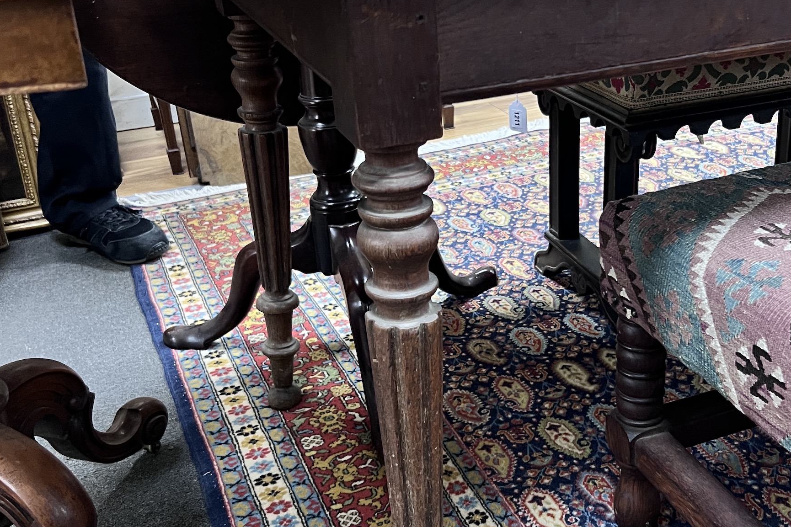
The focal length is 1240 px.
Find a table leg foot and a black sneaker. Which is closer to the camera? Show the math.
Table leg foot: pixel (410, 404), depth ≈ 119.1 cm
Black sneaker: pixel (122, 236), depth ≈ 221.0 cm
Depths: 119.1 < 221.0
Answer: table leg foot
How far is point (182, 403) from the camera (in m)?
1.750
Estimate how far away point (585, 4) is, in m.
1.108
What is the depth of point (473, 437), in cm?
164.8
